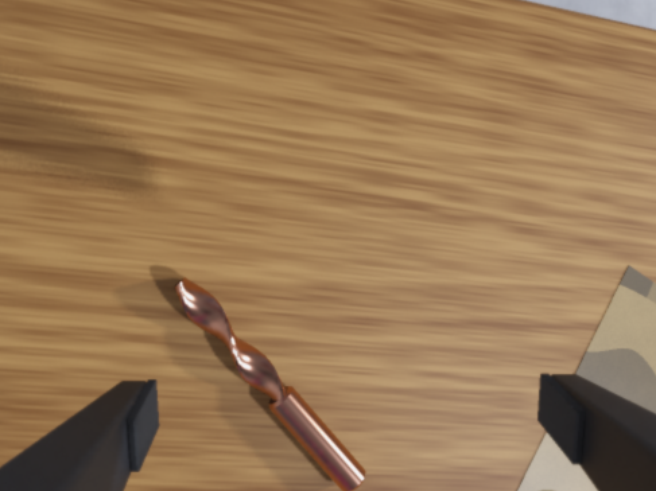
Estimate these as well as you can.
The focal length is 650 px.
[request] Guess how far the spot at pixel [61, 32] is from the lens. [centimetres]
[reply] approximately 19.9 centimetres
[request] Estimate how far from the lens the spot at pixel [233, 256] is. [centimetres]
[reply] approximately 21.4 centimetres
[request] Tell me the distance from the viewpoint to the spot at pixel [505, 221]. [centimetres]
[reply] approximately 24.3 centimetres
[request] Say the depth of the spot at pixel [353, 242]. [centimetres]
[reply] approximately 22.6 centimetres
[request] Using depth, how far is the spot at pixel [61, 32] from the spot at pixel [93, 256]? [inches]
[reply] approximately 2.8 inches
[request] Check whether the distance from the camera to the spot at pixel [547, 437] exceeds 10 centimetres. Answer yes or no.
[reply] yes
